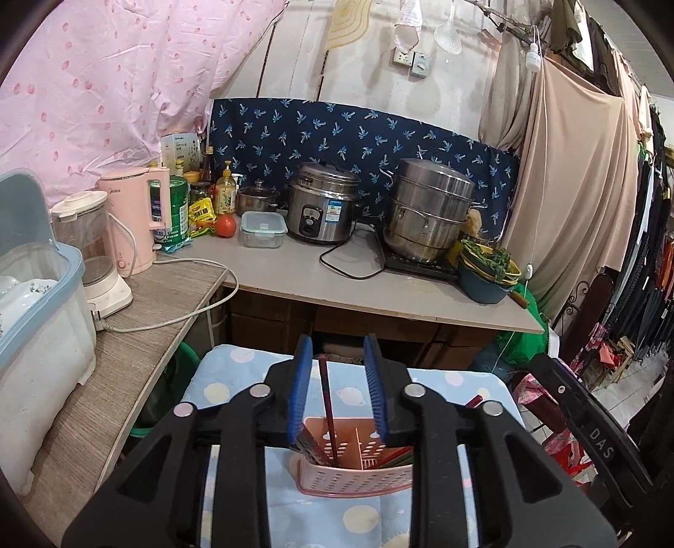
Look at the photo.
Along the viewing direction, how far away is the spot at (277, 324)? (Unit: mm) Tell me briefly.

Around 816mm.

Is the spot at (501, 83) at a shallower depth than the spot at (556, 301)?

Yes.

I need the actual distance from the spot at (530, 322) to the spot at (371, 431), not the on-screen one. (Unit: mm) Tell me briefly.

Around 802mm.

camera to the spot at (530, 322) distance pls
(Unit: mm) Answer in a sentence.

That's 730mm.

